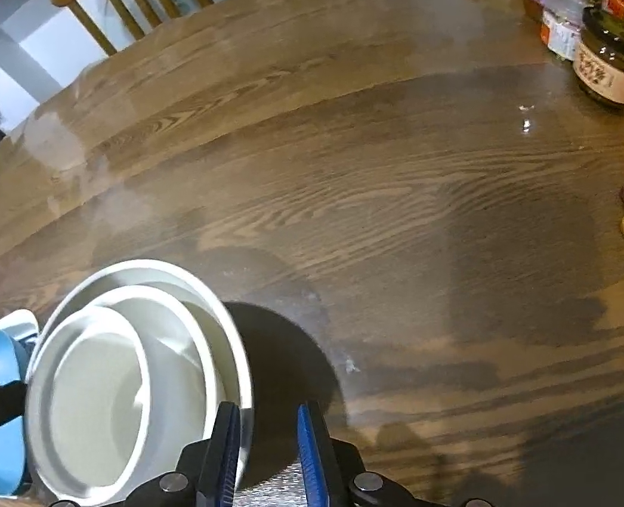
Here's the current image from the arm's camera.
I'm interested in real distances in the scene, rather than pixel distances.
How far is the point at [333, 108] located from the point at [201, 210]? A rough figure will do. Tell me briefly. About 12 cm.
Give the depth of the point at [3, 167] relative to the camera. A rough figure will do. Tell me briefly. Approximately 42 cm.
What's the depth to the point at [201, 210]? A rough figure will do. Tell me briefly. Its depth is about 24 cm.
